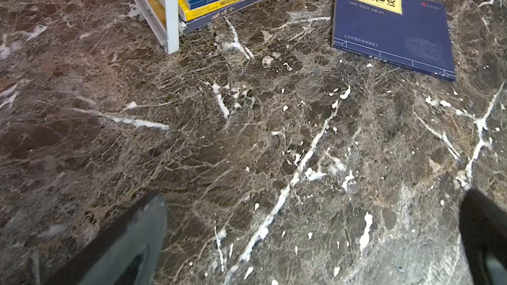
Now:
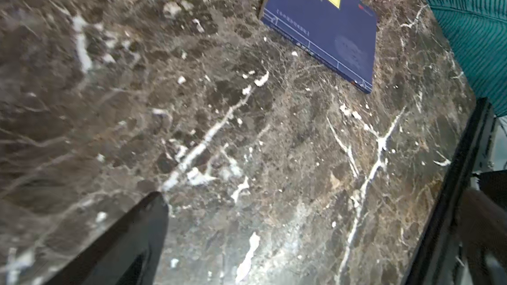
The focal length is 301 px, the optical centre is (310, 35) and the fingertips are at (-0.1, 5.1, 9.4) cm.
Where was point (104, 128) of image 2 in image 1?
[245, 150]
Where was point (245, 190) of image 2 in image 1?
[351, 181]
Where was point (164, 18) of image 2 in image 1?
[264, 68]
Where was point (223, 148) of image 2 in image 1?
[327, 151]
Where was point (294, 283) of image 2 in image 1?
[412, 252]
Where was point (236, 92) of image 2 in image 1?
[327, 107]
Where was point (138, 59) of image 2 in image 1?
[254, 101]
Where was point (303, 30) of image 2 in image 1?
[372, 43]
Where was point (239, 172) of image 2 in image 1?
[343, 167]
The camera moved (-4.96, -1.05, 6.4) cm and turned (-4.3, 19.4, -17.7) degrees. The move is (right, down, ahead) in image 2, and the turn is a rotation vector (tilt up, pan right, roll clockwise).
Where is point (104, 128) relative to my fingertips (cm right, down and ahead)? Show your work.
In image 1: (245, 150)
Lens distortion: small, but non-square pixels can throw off triangulation
Depth: about 19.5 cm
Right of the camera: about -13.4 cm
Down from the camera: about 5.7 cm
Offset = (right, down, depth) - fingertips = (-13.4, 5.7, 19.5) - (-0.1, 5.1, 9.4) = (-13.3, 0.6, 10.1) cm
If I closed now, would that point be between the fingertips? no
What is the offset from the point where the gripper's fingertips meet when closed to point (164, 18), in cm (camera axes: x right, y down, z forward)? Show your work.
In image 1: (264, 68)
Lens distortion: small
Corrected for the turn = (264, 68) rotated by (4.3, -19.4, 17.7) degrees = (146, 14)
Disparity in x = 146 - 164 = -18 px
Pixels from centre = 146 - 310 = -164 px
Depth = (focal length * move right - pixels from centre * move ahead) / disparity = (301 * (-4.96) - (-164) * 6.4) / (-18) = (-1492.96 - (-1049.6)) / (-18) = -443.36 / (-18) = 24.6 cm
Right of the camera = (x - centre x) * depth / focal length = (164 - 310) * 24.6 / 301 = -11.9 cm
Down from the camera = (y - centre y) * depth / focal length = (18 - 35) * 24.6 / 301 = -1.4 cm
Offset = (right, down, depth) - fingertips = (-11.9, -1.4, 24.6) - (-0.1, 5.1, 9.4) = (-11.8, -6.5, 15.2) cm
If I closed now, would that point be between the fingertips? no
